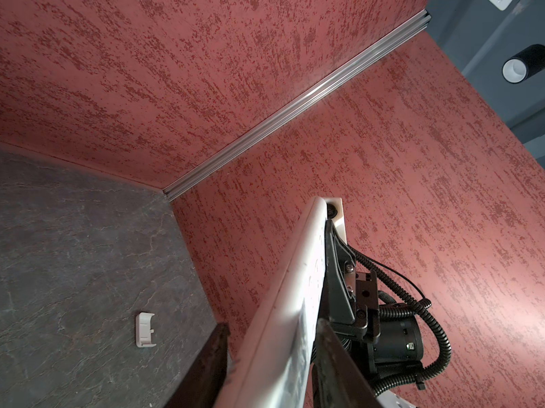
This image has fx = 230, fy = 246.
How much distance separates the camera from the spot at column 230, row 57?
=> Approx. 464mm
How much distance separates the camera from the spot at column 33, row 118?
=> Approx. 375mm
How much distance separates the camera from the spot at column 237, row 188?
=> Approx. 756mm
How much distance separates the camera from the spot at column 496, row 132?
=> Approx. 613mm
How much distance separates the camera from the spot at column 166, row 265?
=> Approx. 576mm
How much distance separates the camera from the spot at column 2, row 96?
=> Approx. 330mm
